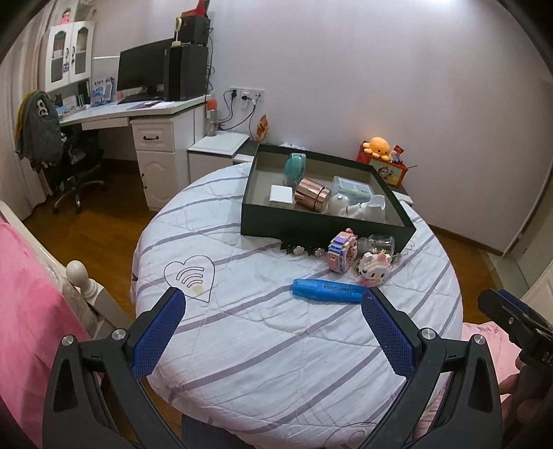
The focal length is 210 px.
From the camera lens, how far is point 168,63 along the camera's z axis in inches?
33.50

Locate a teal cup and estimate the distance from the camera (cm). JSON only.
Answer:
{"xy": [295, 168], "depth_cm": 38.7}

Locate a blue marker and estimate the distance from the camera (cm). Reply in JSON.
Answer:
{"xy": [329, 292], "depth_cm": 23.9}

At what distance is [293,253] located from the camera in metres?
0.293

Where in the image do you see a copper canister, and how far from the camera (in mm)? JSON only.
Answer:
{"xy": [312, 198], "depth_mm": 339}

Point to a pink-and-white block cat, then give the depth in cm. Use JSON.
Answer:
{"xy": [374, 268], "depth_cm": 24.0}

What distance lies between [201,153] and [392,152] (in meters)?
1.310

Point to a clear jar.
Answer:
(378, 244)

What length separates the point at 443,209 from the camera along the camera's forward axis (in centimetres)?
152.3

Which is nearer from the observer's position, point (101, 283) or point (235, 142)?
point (101, 283)

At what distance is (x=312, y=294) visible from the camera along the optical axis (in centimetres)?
23.8

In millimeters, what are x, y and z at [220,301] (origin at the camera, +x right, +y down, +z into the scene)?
(-57, 82, 222)

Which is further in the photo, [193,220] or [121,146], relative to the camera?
[121,146]

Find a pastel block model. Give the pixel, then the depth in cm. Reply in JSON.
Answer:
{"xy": [340, 254], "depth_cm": 25.8}

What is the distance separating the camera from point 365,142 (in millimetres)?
1310

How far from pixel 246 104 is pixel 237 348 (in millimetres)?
1494

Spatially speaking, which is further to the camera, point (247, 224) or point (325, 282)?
point (247, 224)

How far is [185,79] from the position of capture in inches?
37.46

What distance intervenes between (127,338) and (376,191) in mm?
493

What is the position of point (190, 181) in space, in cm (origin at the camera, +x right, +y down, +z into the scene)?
(-54.7, -30.9, 134.9)

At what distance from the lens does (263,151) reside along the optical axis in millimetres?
453

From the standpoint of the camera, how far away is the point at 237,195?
1.239 feet

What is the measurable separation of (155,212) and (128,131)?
0.985 meters
